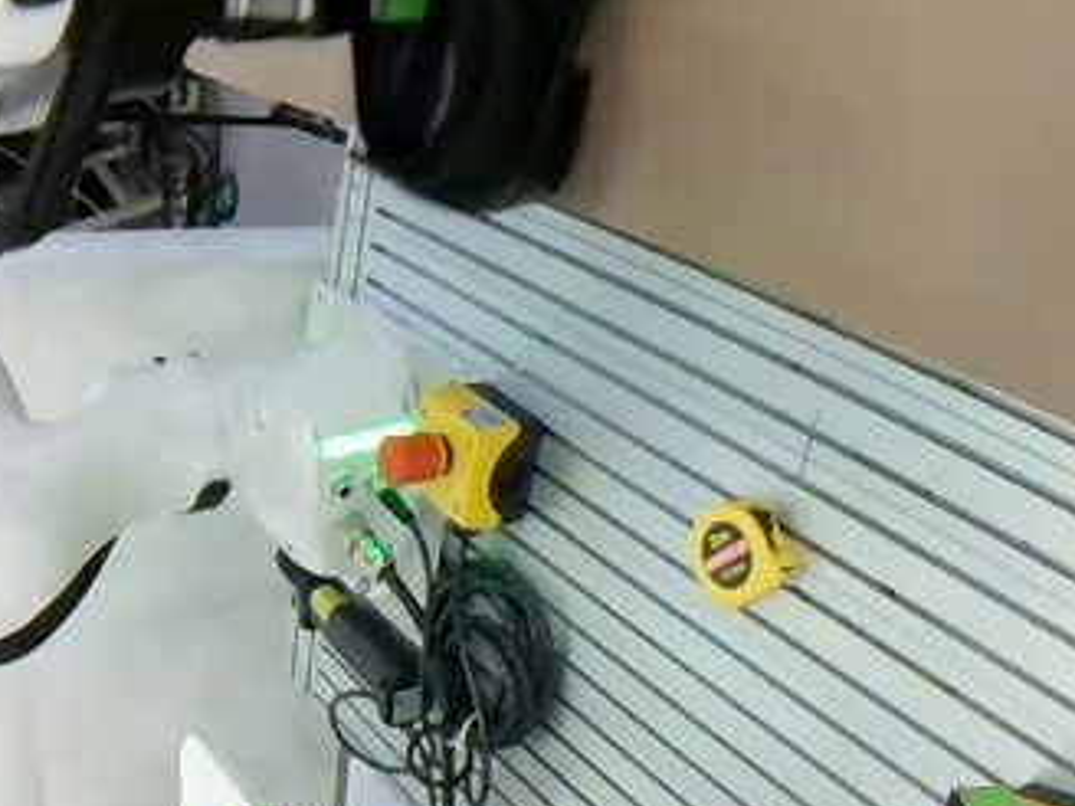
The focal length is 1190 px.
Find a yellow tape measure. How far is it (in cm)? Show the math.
Pixel: (735, 548)
Edge pixels: (717, 505), (764, 599)
Size in the image = sqrt((764 - 717)^2 + (599 - 505)^2) = 105 px
Actual size ≈ 6.0 cm
Distance = focal length * actual size / size in the image = 1190 * 6.0 / 105 = 68.0 cm
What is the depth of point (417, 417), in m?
0.83
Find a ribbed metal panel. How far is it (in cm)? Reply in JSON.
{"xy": [938, 627], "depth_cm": 60.9}
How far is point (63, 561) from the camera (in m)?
0.72
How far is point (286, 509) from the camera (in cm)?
87.5
